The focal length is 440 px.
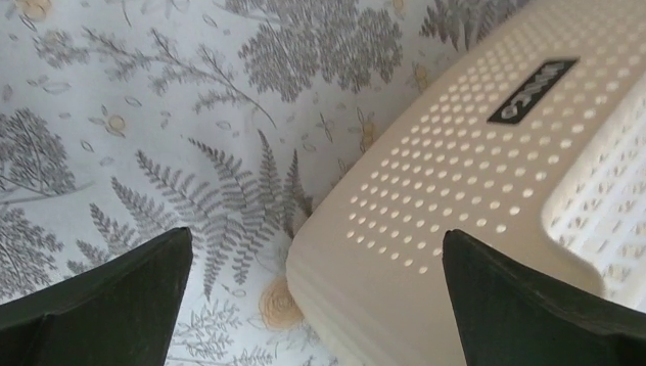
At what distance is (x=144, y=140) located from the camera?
0.242m

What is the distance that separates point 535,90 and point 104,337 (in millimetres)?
233

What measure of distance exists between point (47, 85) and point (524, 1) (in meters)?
0.357

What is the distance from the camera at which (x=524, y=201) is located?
19.1 cm

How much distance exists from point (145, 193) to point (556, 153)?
21.3 centimetres

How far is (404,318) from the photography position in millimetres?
190

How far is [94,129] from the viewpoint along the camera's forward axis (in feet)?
0.752

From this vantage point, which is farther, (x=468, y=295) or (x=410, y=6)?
(x=410, y=6)

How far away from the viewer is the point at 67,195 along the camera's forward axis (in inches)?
9.01

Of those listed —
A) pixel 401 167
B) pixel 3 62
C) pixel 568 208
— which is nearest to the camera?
pixel 568 208

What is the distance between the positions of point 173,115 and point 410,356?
0.577 feet

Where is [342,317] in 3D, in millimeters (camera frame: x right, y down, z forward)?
(10, 69, 225)

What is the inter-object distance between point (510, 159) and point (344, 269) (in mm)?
100

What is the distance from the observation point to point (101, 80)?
0.227 metres

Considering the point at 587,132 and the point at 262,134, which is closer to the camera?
the point at 587,132

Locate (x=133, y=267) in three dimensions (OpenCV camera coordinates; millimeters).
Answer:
(-45, 20, 105)

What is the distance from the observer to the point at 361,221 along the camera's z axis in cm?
25.0

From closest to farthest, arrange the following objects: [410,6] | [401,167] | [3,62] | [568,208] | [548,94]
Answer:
[568,208] → [3,62] → [548,94] → [401,167] → [410,6]

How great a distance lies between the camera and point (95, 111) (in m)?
0.228

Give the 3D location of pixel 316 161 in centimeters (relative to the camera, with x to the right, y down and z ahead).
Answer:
(-0.4, -1.5, 29.7)

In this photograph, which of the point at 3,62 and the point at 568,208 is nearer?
the point at 568,208

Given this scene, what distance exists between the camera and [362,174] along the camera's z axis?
0.925 feet

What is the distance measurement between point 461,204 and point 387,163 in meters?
0.071
